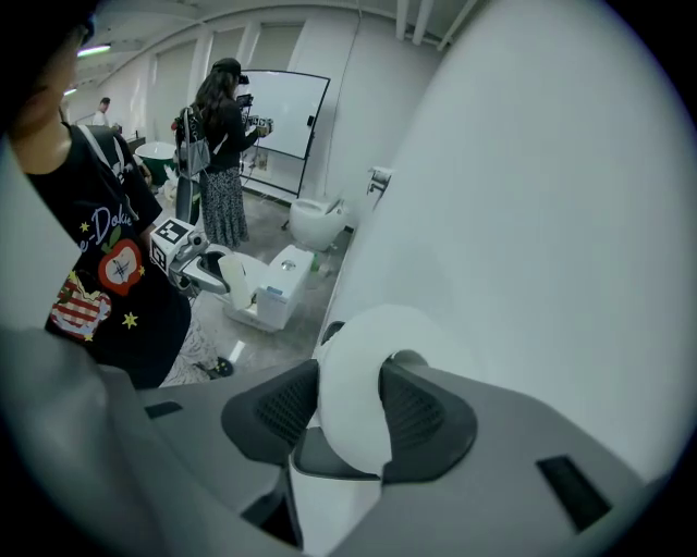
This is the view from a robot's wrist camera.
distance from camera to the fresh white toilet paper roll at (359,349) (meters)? 0.09
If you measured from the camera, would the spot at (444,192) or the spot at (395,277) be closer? spot at (444,192)
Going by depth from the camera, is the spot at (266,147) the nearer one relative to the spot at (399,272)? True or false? False
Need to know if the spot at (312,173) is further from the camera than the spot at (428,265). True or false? True
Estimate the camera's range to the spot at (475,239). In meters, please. 0.14
